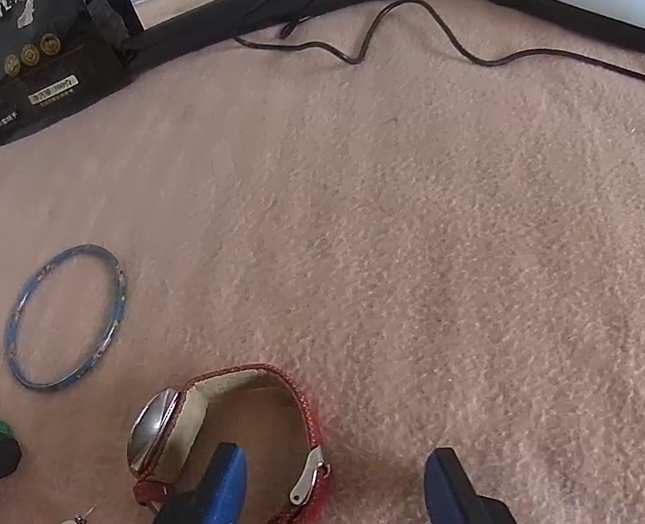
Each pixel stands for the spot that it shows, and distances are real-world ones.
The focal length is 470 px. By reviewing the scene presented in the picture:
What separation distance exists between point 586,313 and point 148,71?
0.296m

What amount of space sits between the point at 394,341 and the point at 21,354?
16.3 centimetres

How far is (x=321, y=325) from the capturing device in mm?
155

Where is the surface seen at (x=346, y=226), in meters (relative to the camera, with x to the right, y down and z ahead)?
(0.009, -0.014, 0.177)

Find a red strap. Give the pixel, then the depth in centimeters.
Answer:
(307, 411), 12.5 centimeters

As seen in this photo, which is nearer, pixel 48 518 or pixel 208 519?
pixel 208 519

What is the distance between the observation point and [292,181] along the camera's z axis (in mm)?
196

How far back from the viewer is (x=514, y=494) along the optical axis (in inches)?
4.42

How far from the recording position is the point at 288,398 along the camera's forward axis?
14.1 centimetres

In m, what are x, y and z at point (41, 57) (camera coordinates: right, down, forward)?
(-0.190, -0.148, 0.256)

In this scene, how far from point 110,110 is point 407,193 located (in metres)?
0.207

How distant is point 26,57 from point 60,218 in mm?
143

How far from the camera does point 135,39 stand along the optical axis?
275 millimetres

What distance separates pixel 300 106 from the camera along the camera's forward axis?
22.6 centimetres

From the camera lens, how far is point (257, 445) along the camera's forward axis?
0.135 metres

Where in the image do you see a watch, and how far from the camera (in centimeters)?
[160, 435], 12.3 centimeters

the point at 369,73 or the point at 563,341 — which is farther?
the point at 369,73

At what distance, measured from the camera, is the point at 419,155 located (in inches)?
7.52

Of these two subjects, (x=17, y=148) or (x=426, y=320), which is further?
(x=17, y=148)
